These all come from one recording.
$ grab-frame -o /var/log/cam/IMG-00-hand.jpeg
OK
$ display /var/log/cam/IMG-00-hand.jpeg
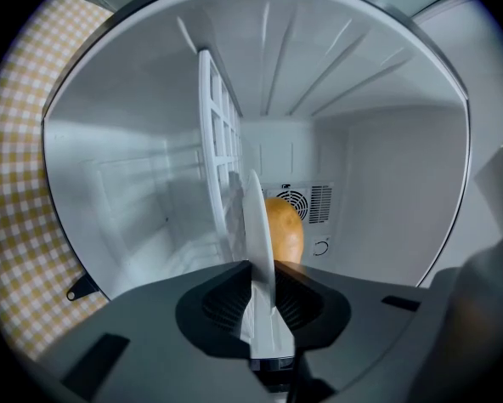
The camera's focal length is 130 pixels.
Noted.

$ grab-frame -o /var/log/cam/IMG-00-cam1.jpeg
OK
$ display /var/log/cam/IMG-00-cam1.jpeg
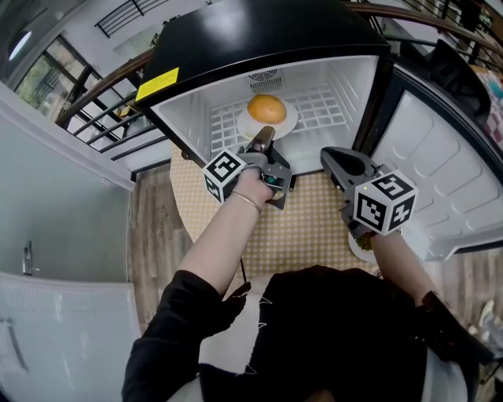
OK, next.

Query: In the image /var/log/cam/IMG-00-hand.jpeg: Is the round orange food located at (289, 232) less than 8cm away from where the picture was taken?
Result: no
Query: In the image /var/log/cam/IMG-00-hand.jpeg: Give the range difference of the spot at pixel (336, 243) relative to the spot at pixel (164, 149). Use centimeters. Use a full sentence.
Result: Relative to the spot at pixel (164, 149), the spot at pixel (336, 243) is further back by 5.5cm.
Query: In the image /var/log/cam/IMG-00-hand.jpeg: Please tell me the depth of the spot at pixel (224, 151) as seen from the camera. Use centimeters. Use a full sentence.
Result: The camera sees the spot at pixel (224, 151) at a depth of 11.3cm.
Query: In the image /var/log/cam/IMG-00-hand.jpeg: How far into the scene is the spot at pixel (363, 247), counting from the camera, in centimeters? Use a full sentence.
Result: The depth at the spot at pixel (363, 247) is 19.6cm.
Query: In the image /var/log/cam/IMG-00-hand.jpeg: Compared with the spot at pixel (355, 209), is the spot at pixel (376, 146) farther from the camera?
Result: no
